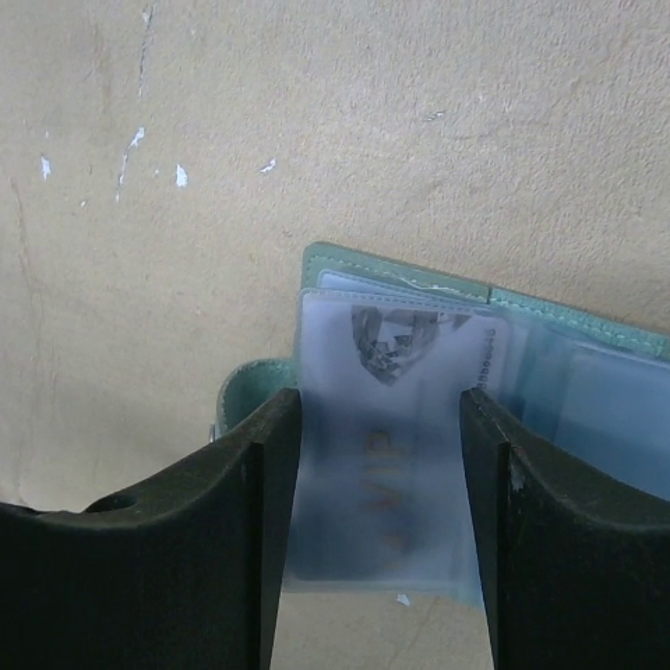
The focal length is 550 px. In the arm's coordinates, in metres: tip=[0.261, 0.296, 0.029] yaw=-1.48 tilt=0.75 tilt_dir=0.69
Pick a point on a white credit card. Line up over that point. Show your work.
White credit card: pixel (387, 362)
Spot straight below the gripper: (394, 391)
Gap right in the picture ≈ -0.002 m
Gap up in the picture ≈ 0.009 m
Picture right, in the arm's axes = (cos(yaw), sin(yaw)) = (cos(-1.48), sin(-1.48)) = (0.091, -0.996)
Picture up, in the arm's axes = (-sin(yaw), cos(yaw)) = (0.996, 0.091)
Move = gap right × picture right + gap up × picture up = -0.002 × (0.091, -0.996) + 0.009 × (0.996, 0.091) = (0.009, 0.003) m
New position = tip + move = (0.261, 0.296) + (0.009, 0.003) = (0.270, 0.299) m
Length of the move = √(0.009² + 0.003²) = 0.009 m
Lined up already (within 0.02 m)? 0.009 < 0.02, so yes
